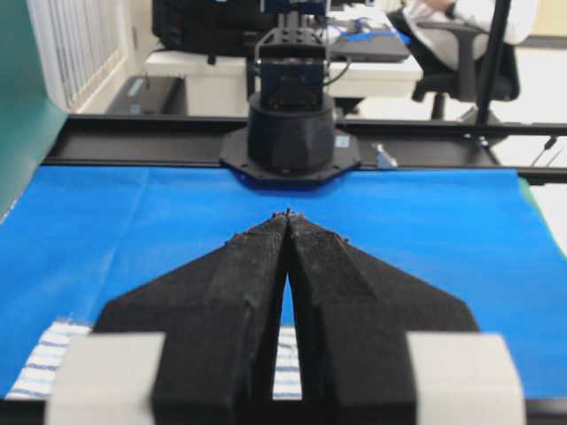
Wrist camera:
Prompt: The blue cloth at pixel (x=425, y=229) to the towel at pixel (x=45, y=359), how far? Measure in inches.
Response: Around 17.5 in.

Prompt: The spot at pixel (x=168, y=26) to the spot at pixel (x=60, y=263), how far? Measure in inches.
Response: Around 37.6 in.

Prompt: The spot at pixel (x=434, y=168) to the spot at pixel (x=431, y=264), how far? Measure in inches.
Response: Around 9.6 in.

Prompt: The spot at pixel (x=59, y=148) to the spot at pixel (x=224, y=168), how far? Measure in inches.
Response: Around 10.9 in.

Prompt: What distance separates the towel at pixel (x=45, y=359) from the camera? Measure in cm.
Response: The towel at pixel (x=45, y=359) sits about 50.3 cm away.

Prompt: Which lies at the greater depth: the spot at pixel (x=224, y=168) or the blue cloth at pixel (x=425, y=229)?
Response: I think the spot at pixel (x=224, y=168).

